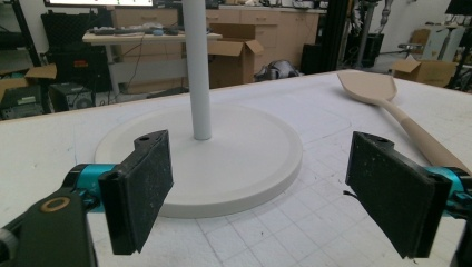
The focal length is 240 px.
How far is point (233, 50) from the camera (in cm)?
218.4
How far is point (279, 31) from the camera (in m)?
3.09
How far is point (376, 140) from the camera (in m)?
0.09
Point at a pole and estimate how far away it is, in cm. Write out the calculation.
Location: (198, 67)
Edge pixels: (188, 70), (207, 69)
Size in the image = sqrt((207 - 188)**2 + (70 - 69)**2) = 19 px
Actual size ~ 1.8 cm
Distance from the camera = focal length * actual size / size in the image = 240 * 1.8 / 19 = 22.7 cm
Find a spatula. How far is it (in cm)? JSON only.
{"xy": [390, 105], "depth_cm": 35.2}
